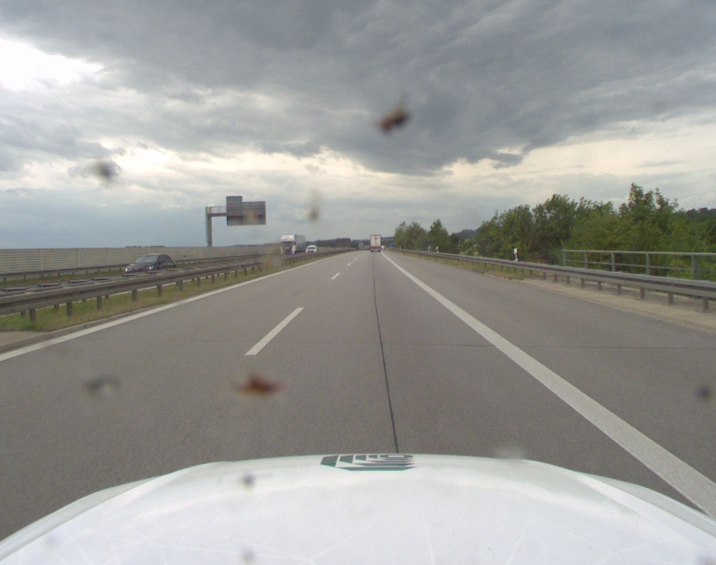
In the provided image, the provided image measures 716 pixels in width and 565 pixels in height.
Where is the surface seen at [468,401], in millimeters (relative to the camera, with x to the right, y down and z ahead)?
(1046, 1097, 5436)

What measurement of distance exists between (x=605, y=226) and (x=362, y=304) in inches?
639

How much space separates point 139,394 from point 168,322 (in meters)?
5.72

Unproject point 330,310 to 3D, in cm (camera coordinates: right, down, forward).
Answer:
(-64, 61, 1310)

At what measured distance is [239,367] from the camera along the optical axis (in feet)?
23.5

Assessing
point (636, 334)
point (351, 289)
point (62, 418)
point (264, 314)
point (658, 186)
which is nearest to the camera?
point (62, 418)

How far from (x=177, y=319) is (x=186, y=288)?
8.78m

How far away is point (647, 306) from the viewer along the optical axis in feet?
41.7

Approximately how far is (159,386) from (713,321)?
936 cm

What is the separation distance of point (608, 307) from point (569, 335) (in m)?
4.60

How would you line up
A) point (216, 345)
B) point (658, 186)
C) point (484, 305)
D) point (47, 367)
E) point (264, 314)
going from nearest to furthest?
1. point (47, 367)
2. point (216, 345)
3. point (264, 314)
4. point (484, 305)
5. point (658, 186)

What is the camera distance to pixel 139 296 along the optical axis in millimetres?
17088

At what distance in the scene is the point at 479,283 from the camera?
2109 centimetres

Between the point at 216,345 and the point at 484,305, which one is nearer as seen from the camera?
the point at 216,345

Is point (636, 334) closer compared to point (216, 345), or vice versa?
point (216, 345)

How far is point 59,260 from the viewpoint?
42334 millimetres

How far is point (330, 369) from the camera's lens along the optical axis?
6.98 m

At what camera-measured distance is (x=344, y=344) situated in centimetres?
861

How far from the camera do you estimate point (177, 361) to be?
7.57 m

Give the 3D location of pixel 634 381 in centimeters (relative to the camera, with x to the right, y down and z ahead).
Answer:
(300, 105, 621)

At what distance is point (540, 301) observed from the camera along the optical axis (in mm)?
14726

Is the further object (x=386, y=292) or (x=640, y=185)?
(x=640, y=185)

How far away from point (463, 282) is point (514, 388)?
1645 cm
